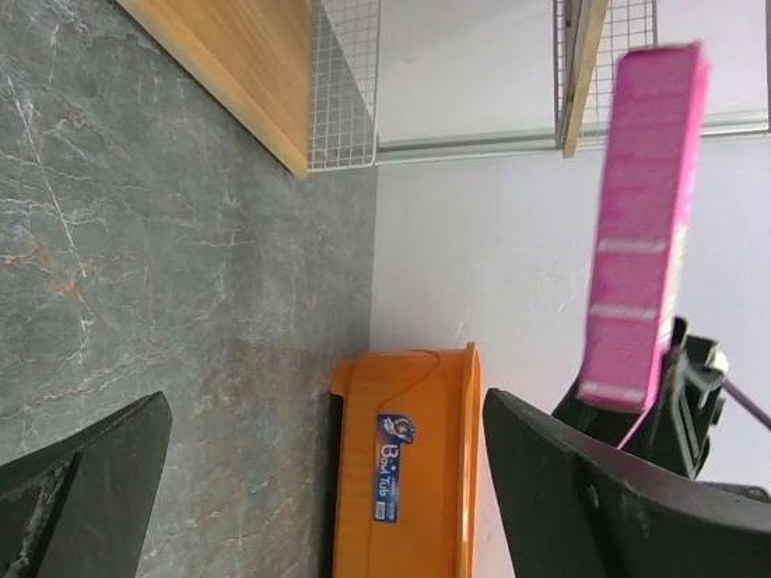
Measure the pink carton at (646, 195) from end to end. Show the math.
Actual span ≈ 16.1 cm
Edge pixels: (618, 408), (666, 48)
Span in pixels = √((666 − 618)² + (408 − 48)²) = 363 px
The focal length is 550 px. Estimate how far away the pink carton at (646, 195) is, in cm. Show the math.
Depth = focal length × actual span / span in pixels = 550 × 16.1 / 363 = 24.4 cm
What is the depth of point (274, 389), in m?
0.506
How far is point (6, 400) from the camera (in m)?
0.231
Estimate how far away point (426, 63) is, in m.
0.712
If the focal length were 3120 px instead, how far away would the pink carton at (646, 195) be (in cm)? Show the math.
Depth = focal length × actual span / span in pixels = 3120 × 16.1 / 363 = 138.4 cm
